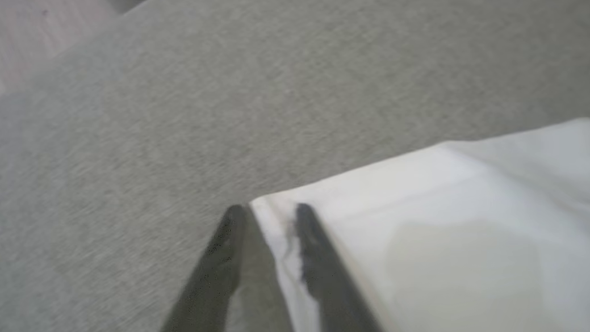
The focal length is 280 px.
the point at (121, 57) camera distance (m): 0.12
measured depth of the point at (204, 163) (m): 0.11
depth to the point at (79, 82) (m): 0.12
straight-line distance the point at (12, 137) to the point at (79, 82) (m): 0.04
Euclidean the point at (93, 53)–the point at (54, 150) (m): 0.05
